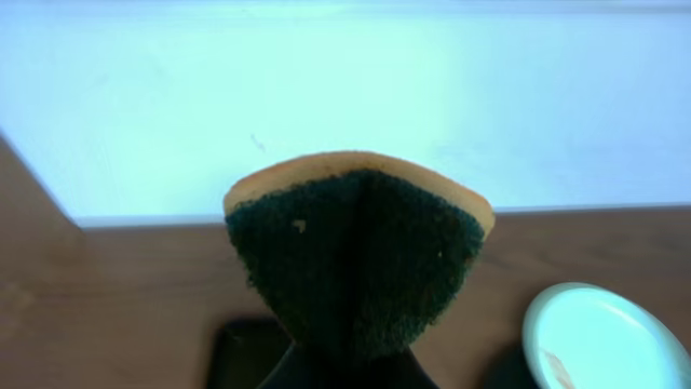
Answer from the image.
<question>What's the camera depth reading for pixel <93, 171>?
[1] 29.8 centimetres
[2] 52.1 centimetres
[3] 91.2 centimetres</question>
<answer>2</answer>
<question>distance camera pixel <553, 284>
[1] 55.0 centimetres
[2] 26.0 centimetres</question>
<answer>1</answer>
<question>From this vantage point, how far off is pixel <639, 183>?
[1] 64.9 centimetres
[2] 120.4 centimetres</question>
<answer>1</answer>
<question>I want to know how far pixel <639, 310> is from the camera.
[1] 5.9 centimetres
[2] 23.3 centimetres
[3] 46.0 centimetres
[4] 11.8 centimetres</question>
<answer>3</answer>
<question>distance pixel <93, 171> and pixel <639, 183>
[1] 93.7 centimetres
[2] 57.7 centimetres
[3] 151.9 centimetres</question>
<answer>1</answer>
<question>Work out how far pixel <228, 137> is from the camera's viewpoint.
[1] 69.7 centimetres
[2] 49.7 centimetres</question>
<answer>2</answer>
